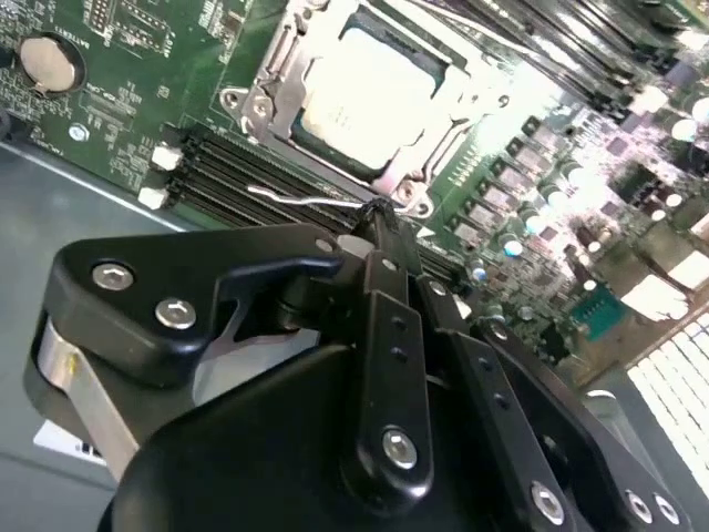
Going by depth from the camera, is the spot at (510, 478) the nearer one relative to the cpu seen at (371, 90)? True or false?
true
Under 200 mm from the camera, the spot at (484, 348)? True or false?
true
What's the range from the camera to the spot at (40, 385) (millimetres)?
81 mm
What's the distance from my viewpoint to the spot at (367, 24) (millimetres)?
158 mm
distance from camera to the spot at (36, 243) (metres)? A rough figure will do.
0.19 m
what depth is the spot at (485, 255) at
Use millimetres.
216 mm
